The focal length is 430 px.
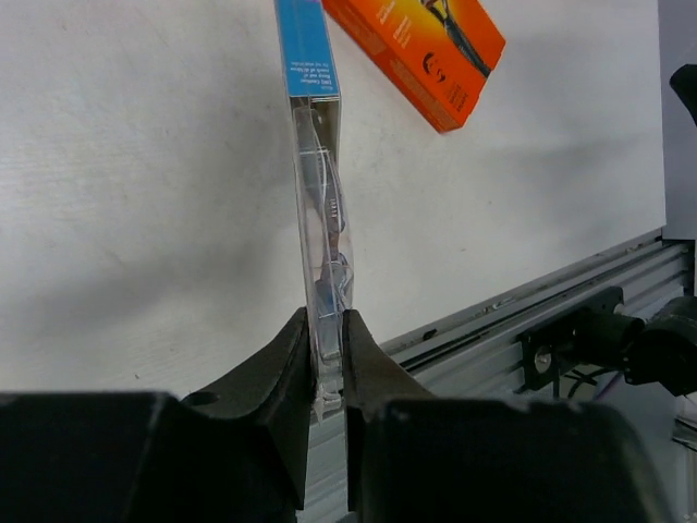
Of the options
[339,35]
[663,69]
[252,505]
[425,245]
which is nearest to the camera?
[252,505]

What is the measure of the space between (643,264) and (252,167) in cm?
57.8

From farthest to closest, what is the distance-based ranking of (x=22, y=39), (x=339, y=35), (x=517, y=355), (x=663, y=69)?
(x=663, y=69) → (x=517, y=355) → (x=339, y=35) → (x=22, y=39)

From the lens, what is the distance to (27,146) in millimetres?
224

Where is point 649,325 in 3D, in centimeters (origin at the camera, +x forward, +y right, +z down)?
(41.8, 29.9, 5.8)

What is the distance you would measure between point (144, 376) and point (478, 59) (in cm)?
35.4

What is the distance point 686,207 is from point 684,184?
0.04 metres

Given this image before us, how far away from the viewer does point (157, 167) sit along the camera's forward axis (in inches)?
10.18

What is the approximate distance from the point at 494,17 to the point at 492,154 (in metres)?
0.13

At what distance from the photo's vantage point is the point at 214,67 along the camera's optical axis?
0.27 metres

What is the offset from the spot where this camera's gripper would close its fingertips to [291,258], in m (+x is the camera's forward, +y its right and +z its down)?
(0.160, -0.035, -0.023)

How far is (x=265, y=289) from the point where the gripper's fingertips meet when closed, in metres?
0.16

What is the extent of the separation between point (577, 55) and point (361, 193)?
34.1 cm

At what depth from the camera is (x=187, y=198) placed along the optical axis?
0.27m

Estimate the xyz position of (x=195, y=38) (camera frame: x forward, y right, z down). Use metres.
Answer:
(0.264, -0.094, -0.142)

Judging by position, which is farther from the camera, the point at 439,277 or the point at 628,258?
the point at 628,258

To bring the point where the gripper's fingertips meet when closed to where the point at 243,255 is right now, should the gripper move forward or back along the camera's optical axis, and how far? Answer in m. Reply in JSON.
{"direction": "forward", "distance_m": 0.141}

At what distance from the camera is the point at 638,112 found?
1.834ft

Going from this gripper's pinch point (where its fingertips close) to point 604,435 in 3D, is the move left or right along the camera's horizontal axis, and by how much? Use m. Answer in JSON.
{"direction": "right", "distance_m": 0.024}

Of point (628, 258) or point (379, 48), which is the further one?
point (628, 258)

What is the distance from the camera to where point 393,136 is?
35.0cm

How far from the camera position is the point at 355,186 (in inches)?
13.15

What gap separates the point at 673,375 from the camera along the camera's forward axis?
0.39 m

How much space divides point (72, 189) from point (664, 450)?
86.3 centimetres

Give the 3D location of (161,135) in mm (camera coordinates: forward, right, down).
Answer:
(258, -112, -79)

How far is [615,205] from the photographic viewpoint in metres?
0.55

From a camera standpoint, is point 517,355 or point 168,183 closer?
point 168,183
